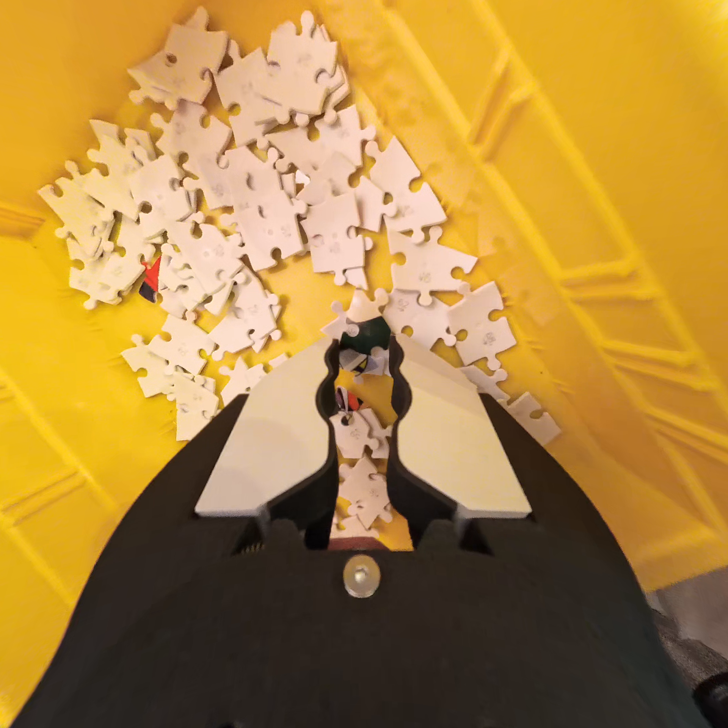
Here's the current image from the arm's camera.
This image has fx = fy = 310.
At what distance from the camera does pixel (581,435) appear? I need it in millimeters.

about 140 mm

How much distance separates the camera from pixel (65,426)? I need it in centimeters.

about 13.8 cm

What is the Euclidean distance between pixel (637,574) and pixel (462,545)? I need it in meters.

about 0.084 m

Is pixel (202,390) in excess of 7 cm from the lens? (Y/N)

Y

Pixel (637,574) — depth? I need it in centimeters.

about 10.1 cm

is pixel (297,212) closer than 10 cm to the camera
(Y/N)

N

